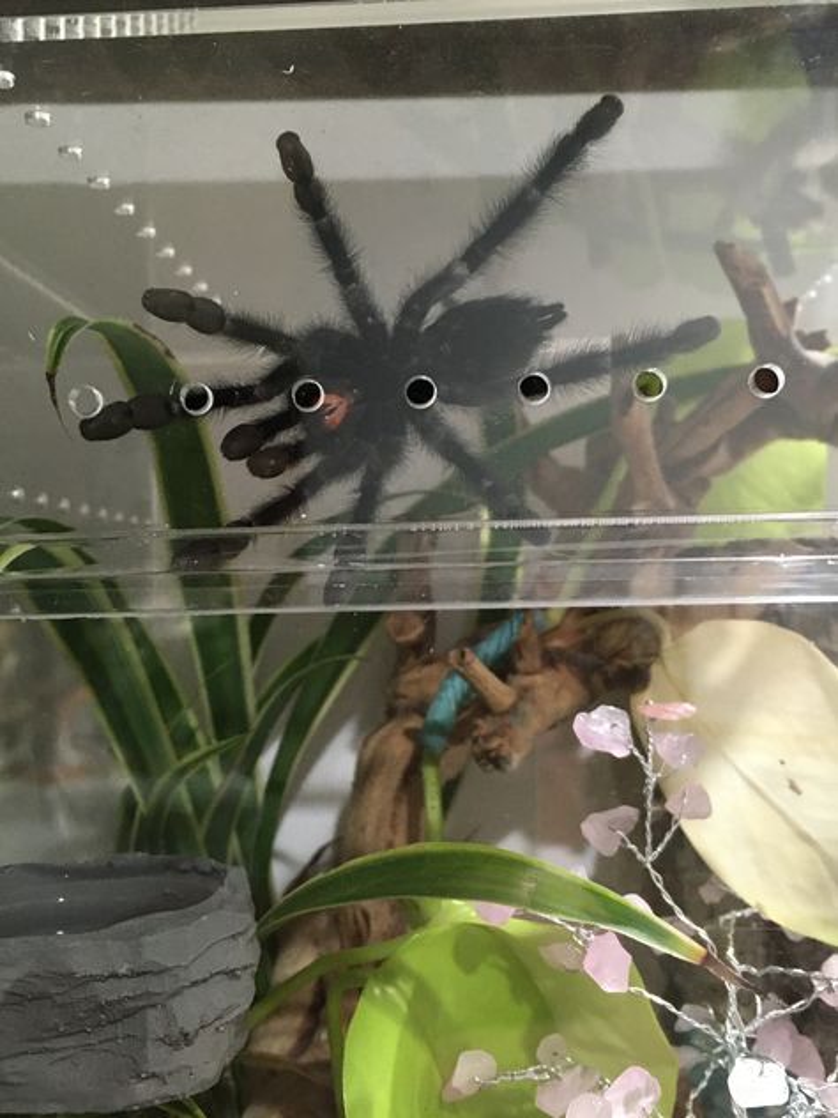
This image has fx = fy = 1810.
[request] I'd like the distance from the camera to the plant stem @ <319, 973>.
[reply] 15 inches
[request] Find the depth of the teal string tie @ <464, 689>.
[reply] 15 inches
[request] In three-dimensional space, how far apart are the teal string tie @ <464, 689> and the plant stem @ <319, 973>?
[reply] 3 inches
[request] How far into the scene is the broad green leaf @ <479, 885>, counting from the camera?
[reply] 14 inches
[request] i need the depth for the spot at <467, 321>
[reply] 15 inches
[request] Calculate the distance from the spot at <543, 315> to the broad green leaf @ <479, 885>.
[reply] 5 inches
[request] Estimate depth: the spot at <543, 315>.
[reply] 15 inches
